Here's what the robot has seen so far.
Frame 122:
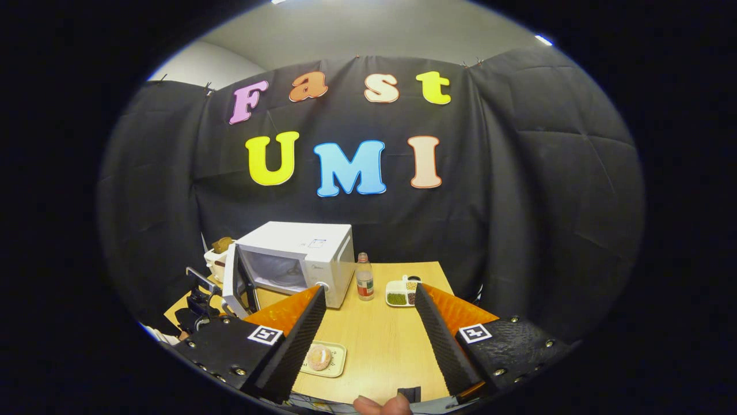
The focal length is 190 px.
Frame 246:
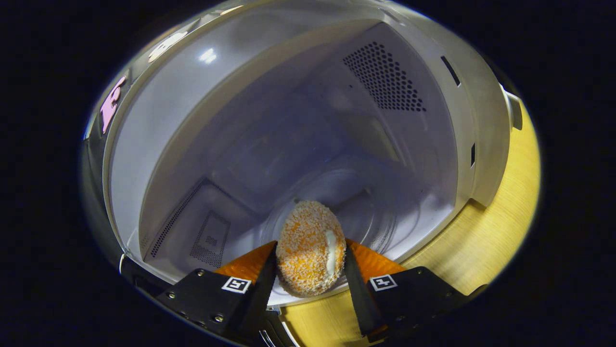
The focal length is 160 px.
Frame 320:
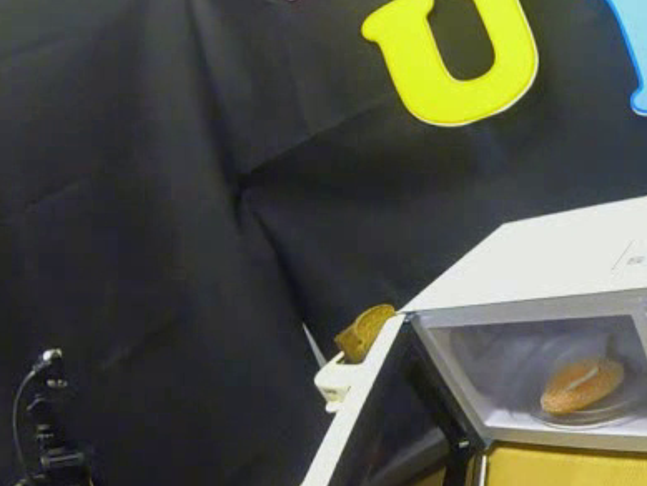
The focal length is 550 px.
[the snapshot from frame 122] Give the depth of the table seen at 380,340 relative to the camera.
399 millimetres

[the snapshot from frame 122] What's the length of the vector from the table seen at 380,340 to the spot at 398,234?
571 millimetres

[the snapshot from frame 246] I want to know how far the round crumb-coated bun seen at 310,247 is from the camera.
100 millimetres

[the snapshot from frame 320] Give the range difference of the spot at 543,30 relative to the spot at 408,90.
-201 millimetres

